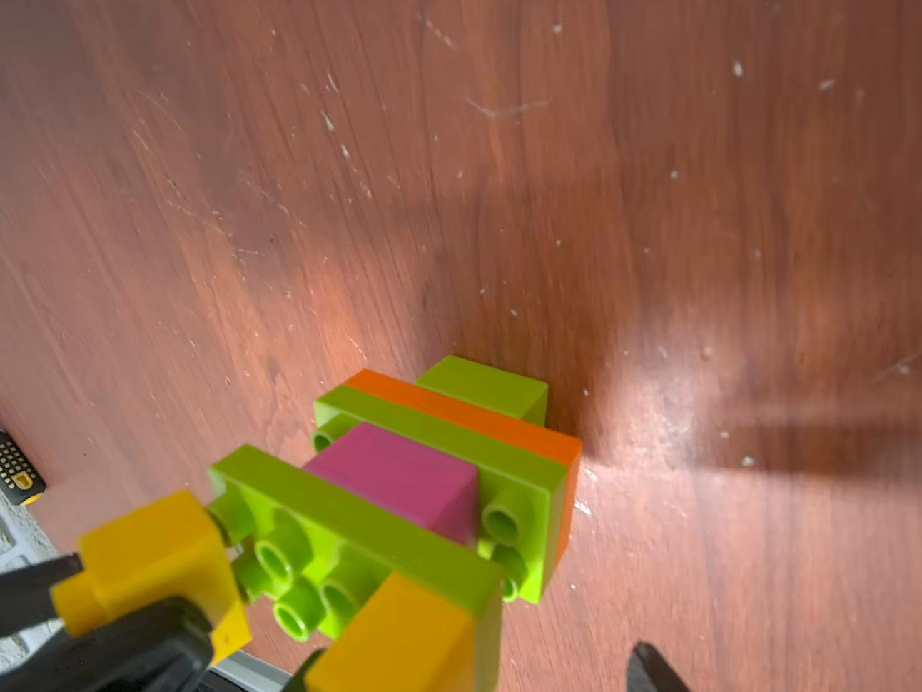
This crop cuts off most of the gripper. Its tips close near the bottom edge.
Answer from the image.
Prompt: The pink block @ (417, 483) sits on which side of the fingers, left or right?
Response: left

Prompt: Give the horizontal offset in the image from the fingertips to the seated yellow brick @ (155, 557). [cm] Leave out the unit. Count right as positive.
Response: -5.9

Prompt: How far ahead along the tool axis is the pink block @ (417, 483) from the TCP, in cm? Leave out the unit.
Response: 1.6

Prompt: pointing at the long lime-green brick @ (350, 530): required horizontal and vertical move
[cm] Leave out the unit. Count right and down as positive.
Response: -2.4, -3.2

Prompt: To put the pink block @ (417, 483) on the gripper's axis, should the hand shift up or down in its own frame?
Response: up

